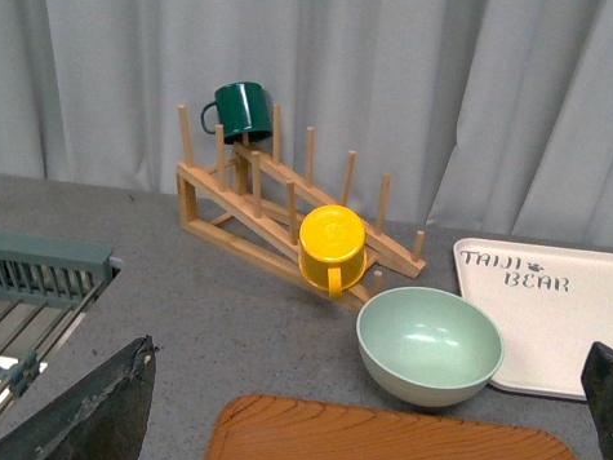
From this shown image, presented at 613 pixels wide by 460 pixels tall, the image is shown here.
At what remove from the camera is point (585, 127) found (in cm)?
65.9

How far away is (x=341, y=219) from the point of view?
53.4cm

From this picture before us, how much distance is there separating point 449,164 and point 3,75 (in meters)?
0.653

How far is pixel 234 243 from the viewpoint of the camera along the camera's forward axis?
0.682m

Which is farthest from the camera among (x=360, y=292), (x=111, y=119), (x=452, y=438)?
(x=111, y=119)

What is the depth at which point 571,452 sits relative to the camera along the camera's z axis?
1.367 feet

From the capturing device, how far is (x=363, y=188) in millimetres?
754

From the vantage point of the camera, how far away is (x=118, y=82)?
0.746 metres

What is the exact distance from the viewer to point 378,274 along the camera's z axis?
21.79 inches

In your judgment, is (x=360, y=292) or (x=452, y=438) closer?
(x=452, y=438)

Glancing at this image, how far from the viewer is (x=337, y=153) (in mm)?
743

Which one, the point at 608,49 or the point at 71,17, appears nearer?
the point at 608,49

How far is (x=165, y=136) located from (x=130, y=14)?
0.546 feet

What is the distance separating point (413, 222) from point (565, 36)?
30.6 centimetres

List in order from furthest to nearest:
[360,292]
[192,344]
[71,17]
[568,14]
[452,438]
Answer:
[71,17]
[568,14]
[360,292]
[192,344]
[452,438]

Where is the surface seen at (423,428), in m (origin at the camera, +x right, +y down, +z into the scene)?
(0.101, 0.171, 0.432)

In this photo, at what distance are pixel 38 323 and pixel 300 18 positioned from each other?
1.684ft

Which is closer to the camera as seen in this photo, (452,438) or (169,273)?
(452,438)

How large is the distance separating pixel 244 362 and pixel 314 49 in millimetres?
418

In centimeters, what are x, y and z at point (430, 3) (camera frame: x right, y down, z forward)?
(14.6, -26.7, 62.0)

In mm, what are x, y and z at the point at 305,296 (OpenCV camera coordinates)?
(-1, 79, 607)

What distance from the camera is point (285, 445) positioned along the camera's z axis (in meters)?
0.412

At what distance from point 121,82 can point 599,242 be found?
729mm
